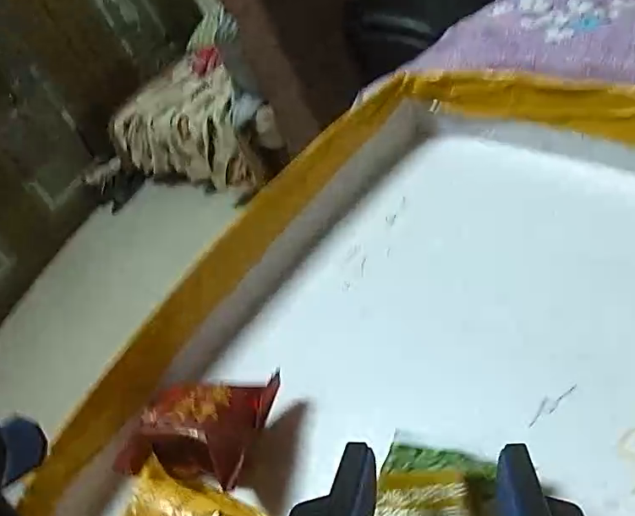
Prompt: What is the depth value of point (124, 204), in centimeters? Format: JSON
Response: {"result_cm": 257}

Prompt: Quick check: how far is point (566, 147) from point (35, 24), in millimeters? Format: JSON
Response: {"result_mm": 2956}

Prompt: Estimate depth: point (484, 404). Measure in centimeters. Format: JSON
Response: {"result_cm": 17}

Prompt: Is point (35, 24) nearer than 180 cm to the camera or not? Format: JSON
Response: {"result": false}

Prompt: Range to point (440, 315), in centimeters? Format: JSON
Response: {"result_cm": 20}

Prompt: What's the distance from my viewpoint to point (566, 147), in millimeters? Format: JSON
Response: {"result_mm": 230}

